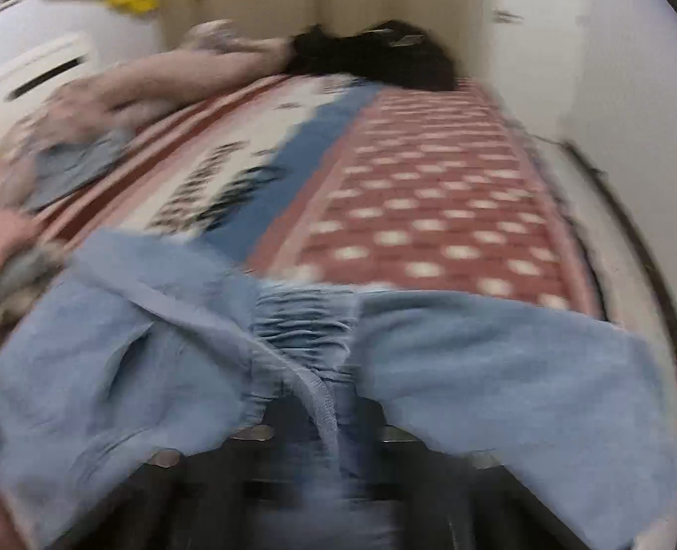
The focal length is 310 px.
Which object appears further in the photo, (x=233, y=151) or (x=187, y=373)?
(x=233, y=151)

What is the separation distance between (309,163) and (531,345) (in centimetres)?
31.8

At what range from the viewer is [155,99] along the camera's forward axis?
668mm

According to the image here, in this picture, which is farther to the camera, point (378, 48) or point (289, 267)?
point (378, 48)

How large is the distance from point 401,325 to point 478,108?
0.659 meters

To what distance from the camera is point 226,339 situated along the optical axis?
0.454ft

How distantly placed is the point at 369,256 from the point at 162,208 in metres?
0.263

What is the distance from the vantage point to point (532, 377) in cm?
14.0

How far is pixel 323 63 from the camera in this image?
0.808m

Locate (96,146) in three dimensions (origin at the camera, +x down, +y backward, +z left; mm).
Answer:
(-309, -488, 543)

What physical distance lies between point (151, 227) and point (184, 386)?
246mm

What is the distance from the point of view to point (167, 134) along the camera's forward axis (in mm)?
551

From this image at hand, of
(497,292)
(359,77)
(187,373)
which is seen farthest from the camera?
(359,77)

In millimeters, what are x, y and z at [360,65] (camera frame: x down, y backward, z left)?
(-604, -726, -73)

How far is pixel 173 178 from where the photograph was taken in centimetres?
38.1

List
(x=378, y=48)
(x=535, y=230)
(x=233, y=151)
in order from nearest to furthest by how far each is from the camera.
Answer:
1. (x=535, y=230)
2. (x=233, y=151)
3. (x=378, y=48)

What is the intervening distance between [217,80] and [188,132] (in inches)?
15.03

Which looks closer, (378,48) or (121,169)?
(121,169)

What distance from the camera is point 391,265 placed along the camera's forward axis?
232 millimetres

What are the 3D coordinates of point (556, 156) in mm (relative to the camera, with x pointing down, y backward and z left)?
(-939, -1777, -1685)

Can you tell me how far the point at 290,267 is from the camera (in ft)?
0.767

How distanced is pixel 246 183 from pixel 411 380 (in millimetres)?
296

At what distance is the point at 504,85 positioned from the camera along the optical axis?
71.90 inches
